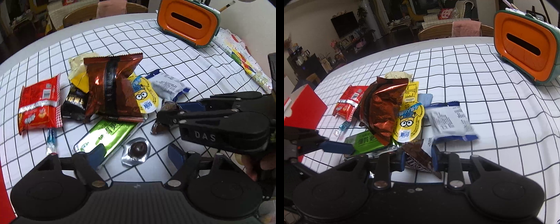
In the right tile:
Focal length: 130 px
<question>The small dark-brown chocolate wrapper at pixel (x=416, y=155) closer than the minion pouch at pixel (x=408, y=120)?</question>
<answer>Yes</answer>
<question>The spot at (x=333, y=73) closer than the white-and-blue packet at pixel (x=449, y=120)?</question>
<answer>No</answer>
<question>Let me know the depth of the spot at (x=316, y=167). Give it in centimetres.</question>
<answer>About 20.6 cm.</answer>
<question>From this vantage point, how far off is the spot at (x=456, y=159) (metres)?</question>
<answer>It's 0.087 m away.</answer>
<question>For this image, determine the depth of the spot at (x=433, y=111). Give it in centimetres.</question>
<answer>Roughly 19.9 cm.</answer>
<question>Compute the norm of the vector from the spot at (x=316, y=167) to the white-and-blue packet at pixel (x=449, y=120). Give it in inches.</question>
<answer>It's about 11.8 in.</answer>
